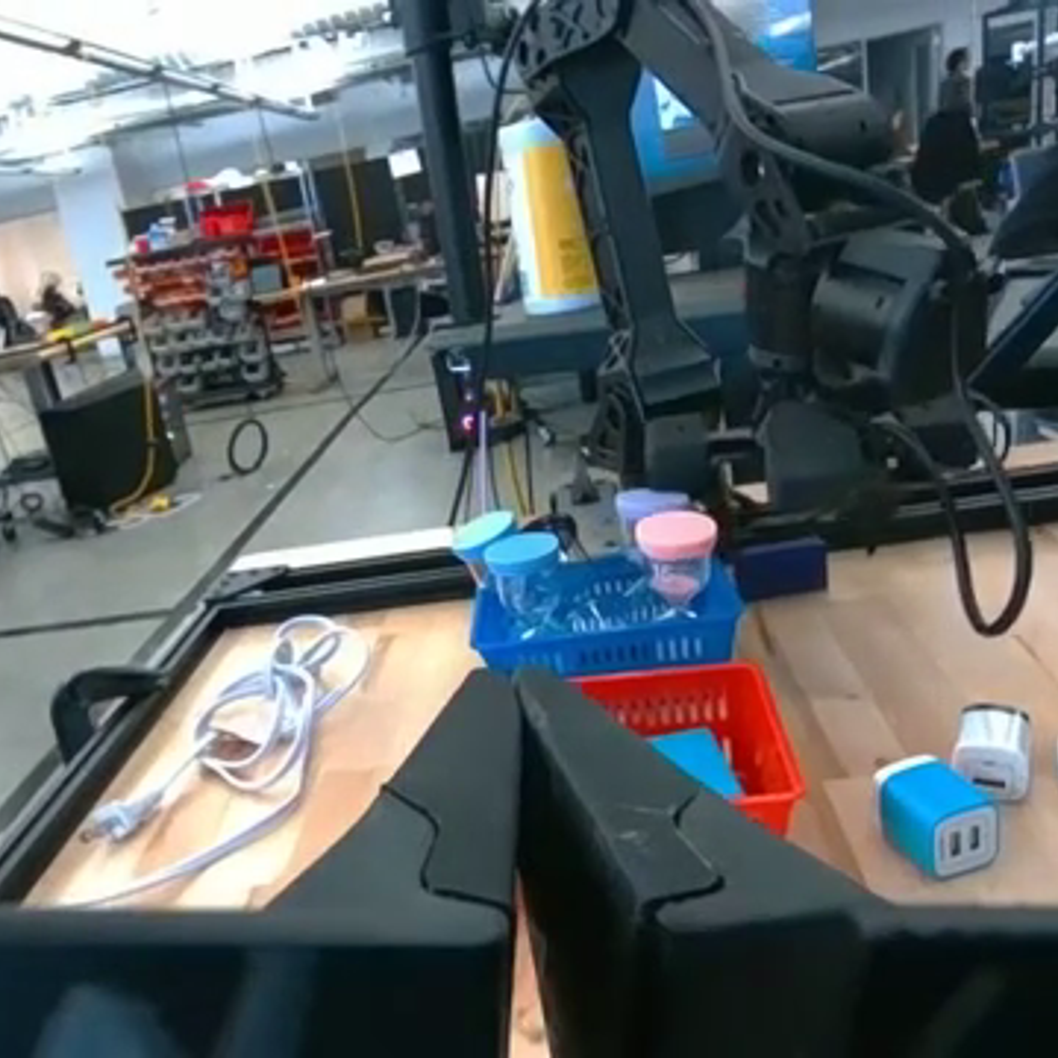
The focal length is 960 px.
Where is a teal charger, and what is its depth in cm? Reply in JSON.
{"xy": [936, 809], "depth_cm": 37.0}
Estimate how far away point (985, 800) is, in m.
0.369
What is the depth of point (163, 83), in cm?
480.7
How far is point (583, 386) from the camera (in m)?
1.079
